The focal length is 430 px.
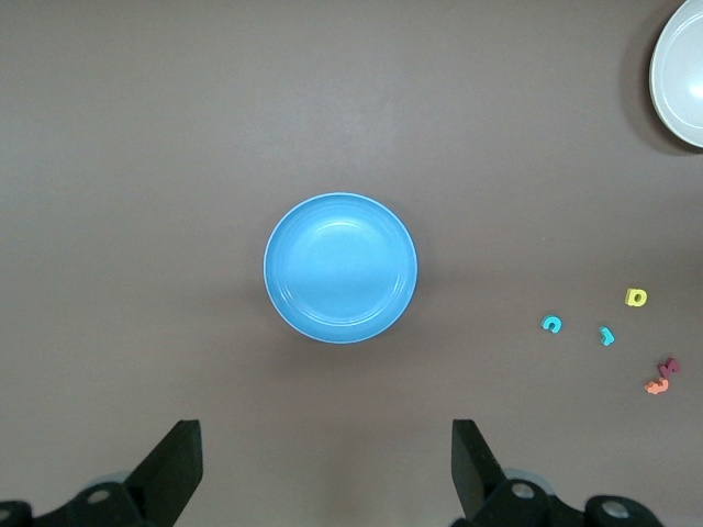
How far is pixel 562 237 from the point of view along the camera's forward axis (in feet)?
1.880

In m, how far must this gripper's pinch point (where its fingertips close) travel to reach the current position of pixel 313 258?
0.407

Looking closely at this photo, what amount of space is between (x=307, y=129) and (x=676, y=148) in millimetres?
485

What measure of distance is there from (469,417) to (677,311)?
329mm

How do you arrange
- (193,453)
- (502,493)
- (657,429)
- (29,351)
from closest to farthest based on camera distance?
1. (502,493)
2. (193,453)
3. (29,351)
4. (657,429)

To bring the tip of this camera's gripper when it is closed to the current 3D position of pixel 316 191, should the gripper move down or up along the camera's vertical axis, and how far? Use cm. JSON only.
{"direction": "up", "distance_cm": 16.2}

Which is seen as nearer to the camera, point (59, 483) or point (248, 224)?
point (248, 224)

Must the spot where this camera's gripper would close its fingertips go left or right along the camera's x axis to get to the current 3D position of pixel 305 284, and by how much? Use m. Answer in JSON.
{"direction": "left", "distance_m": 0.055}

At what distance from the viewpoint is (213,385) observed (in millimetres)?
596

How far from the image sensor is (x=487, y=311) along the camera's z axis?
0.588 metres

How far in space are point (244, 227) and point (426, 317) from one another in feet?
0.900

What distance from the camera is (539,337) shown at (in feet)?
1.959

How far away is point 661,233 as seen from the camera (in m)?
0.576

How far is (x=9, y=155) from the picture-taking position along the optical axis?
535mm

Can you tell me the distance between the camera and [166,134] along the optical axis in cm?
53.6

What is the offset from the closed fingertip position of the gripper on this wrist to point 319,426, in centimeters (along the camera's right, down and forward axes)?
(-4.1, 16.6, 44.7)

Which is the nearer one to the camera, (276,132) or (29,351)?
(276,132)

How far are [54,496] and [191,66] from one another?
2.097 ft

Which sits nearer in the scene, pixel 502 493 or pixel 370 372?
pixel 502 493

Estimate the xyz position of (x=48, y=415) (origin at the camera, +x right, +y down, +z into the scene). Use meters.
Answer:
(-0.433, 0.209, 0.597)

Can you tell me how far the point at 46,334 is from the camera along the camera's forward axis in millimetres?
577

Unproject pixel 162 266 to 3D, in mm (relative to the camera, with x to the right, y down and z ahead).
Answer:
(-257, -3, 565)

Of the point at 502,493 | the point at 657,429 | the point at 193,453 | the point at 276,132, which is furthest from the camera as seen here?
the point at 657,429

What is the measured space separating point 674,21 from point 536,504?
2.104 ft

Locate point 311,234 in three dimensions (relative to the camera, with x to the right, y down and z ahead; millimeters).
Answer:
(-57, -44, 557)

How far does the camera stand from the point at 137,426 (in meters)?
0.604

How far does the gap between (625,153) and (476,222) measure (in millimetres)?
215
